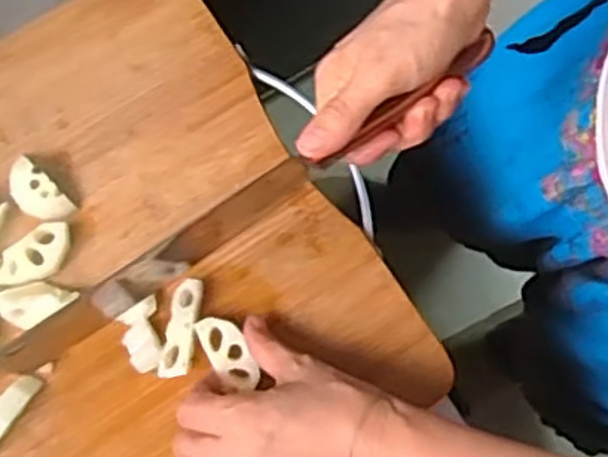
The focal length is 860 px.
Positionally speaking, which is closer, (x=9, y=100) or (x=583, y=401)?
(x=9, y=100)

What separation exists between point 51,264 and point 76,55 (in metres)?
0.144

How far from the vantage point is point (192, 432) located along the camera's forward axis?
0.467m

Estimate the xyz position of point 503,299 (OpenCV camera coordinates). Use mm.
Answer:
(316, 113, 1365)

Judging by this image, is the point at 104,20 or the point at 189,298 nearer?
the point at 189,298

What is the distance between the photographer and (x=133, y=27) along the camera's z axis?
0.570m

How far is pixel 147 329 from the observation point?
1.686 ft

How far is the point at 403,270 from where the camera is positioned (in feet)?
4.550

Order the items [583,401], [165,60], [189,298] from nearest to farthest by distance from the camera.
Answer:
[189,298], [165,60], [583,401]

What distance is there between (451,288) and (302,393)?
956 millimetres

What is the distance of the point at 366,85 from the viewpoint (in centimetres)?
40.5

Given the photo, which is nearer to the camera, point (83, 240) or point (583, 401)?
point (83, 240)

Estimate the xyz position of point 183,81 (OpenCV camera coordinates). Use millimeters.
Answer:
(-79, -97, 563)

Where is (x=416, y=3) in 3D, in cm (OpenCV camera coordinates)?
(5.4, -10.8, 40.7)

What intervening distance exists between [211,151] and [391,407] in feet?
0.675

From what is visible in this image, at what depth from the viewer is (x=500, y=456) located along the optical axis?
38.7cm

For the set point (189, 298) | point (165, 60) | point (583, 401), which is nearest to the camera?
point (189, 298)

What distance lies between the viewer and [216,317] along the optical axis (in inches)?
20.31

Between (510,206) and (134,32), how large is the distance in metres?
0.293

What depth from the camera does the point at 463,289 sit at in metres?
1.373

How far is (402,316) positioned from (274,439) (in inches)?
4.90

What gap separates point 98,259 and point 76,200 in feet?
0.138

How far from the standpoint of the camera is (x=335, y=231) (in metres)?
0.533
